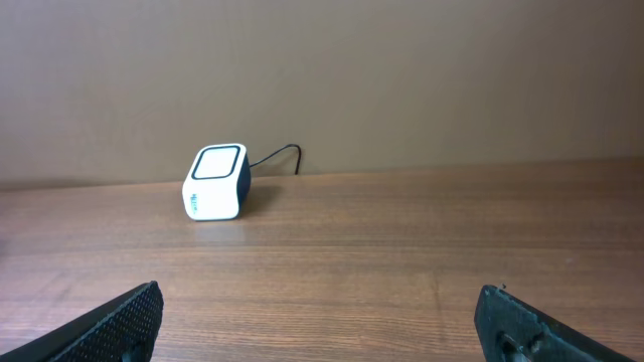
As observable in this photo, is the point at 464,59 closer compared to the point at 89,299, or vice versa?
the point at 89,299

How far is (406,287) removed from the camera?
343 millimetres

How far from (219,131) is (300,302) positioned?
0.40m

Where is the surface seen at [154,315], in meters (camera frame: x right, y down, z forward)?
(-0.046, 0.038, 0.090)

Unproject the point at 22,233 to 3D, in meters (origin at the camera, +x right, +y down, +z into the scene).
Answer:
(-0.504, 0.092, 0.550)

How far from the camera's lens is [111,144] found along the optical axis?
0.67m

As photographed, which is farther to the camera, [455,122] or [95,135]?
[95,135]

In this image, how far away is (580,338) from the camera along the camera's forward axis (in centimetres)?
6.3

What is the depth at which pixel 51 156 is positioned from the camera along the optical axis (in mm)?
701

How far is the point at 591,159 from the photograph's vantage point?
55.8cm

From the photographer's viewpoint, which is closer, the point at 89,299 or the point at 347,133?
the point at 89,299

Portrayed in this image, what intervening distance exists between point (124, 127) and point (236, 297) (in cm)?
47.8

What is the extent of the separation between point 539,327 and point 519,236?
38.4cm

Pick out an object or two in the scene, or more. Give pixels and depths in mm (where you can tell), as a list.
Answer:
- thin dark cable (299,158)
- plain beige wall (404,69): 539 mm

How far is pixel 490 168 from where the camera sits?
1.868ft

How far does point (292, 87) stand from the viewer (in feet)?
1.89

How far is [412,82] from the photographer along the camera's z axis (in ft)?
1.79

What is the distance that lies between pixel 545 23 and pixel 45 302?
30.57 inches
